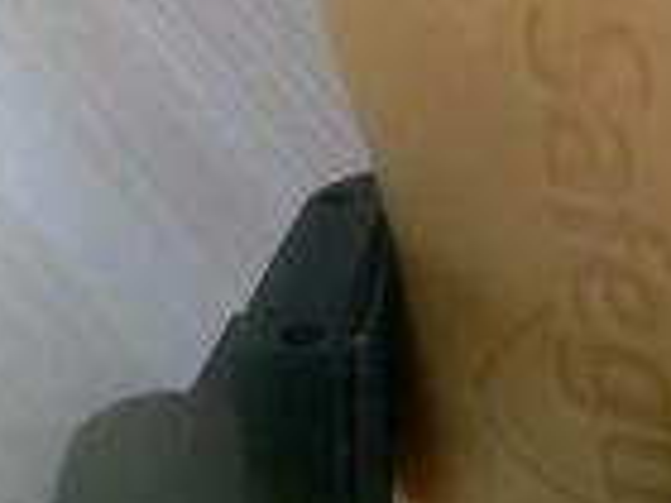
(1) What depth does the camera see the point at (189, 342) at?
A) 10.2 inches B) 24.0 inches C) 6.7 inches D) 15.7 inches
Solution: C) 6.7 inches
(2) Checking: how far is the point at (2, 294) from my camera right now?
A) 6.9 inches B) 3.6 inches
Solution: A) 6.9 inches
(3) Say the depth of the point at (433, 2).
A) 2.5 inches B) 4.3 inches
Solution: A) 2.5 inches
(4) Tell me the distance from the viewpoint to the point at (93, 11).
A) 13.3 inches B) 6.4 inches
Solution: B) 6.4 inches
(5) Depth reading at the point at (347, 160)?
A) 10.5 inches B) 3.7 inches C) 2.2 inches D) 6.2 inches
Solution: D) 6.2 inches
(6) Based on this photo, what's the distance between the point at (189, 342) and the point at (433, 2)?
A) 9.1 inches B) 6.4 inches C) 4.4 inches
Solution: C) 4.4 inches
